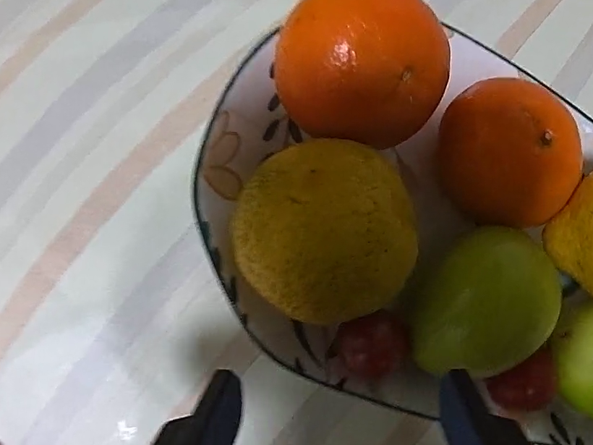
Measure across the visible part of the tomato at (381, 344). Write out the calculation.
Physical span ≈ 2.5 cm
Endpoints: (339, 358), (409, 335)
Apparent span = √((409 - 339)² + (358 - 335)²) = 74 px
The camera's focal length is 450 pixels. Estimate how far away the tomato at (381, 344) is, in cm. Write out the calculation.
Depth = focal length · physical span / apparent span = 450 · 2.5 / 74 = 15.2 cm
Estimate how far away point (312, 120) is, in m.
0.137
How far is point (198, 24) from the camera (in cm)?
17.1
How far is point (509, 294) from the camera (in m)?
0.135
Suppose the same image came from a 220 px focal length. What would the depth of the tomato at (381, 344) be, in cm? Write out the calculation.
Depth = focal length · physical span / apparent span = 220 · 2.5 / 74 = 7.4 cm
